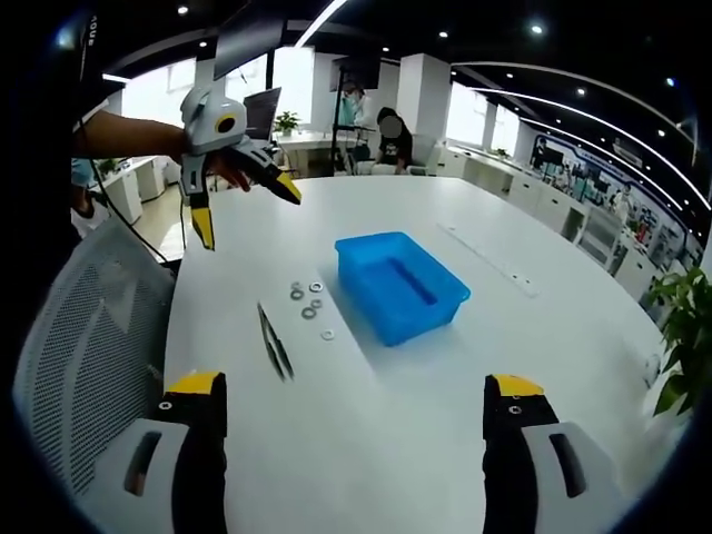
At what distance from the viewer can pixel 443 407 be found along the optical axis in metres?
0.20

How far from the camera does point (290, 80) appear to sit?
9.550 ft

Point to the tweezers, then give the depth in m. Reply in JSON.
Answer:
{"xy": [275, 339], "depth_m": 0.254}

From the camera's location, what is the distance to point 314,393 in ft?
0.68

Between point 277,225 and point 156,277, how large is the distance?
27.9 cm

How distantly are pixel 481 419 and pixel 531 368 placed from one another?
11.7 centimetres

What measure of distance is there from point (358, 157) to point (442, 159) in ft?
5.16

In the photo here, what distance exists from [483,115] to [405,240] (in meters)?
5.80

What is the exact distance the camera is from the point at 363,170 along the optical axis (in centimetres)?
221.5

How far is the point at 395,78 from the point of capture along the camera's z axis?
11.018ft

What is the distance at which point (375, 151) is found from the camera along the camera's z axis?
94.15 inches

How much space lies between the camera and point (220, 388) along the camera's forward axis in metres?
0.09

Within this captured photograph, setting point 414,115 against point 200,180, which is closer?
point 200,180

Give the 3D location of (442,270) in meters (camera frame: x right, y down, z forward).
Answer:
(0.115, -0.002, 0.308)

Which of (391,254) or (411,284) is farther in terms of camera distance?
(391,254)

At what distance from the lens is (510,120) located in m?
4.13

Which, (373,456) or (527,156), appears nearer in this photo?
(373,456)

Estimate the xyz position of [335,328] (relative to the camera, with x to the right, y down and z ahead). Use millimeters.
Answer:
(-27, 68, 278)
